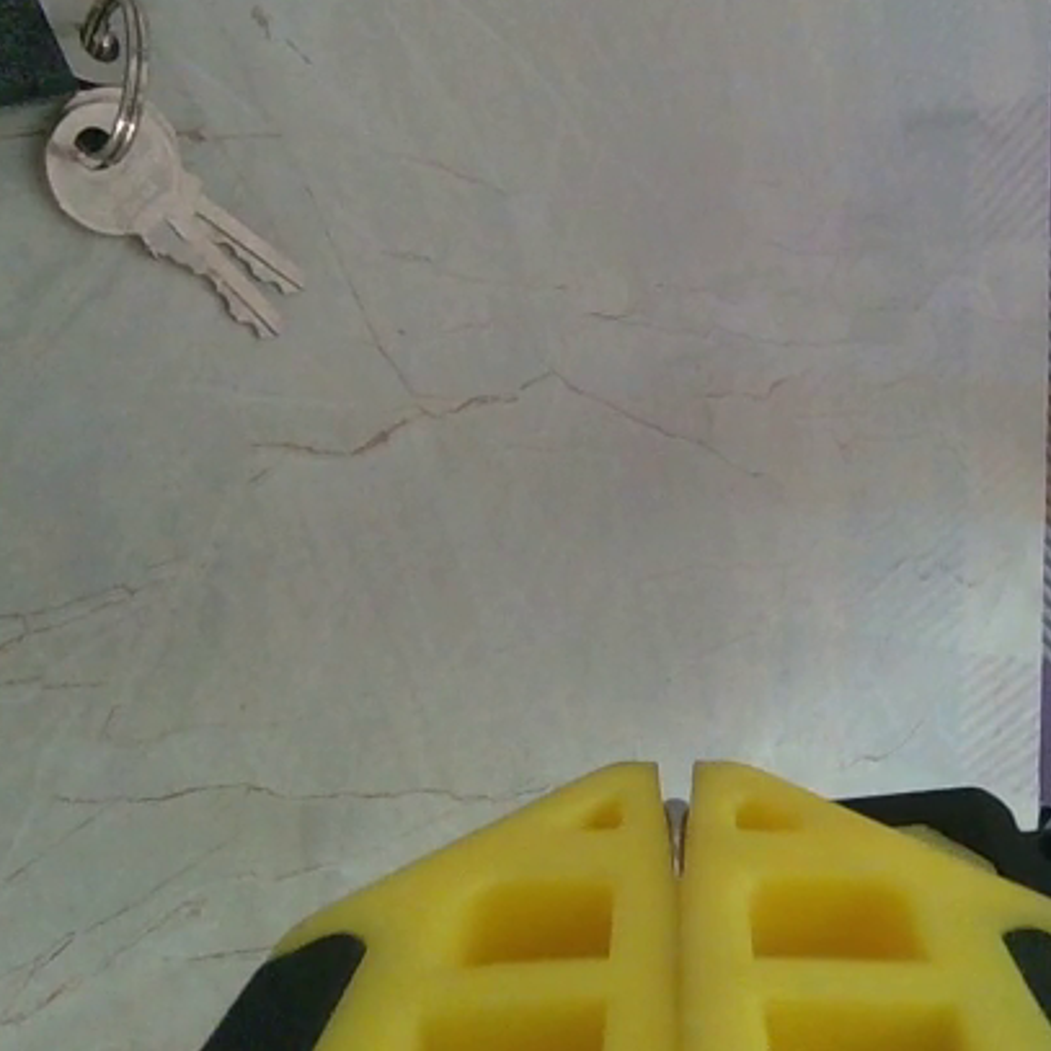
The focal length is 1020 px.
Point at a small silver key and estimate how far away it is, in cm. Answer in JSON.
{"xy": [148, 197], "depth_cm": 13.2}
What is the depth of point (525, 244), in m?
0.20
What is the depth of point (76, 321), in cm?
12.8
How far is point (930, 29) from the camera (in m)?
0.38
